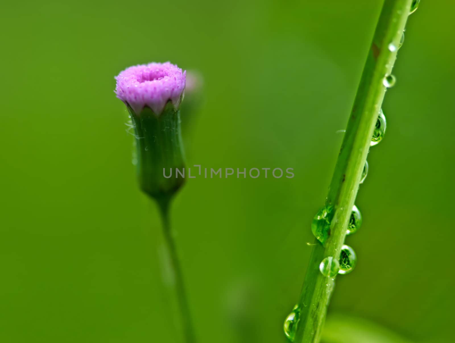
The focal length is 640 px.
How much length does the green sepal at column 158, row 150 have? (in inches) -> 0.4in.
Jaw opening for the green sepal at column 158, row 150? (in inches) -> 0.2in.
What's the as-the-crow-flies distance from the green sepal at column 158, row 150 to the flower head at column 150, row 86? (in inches) -> 0.3in.
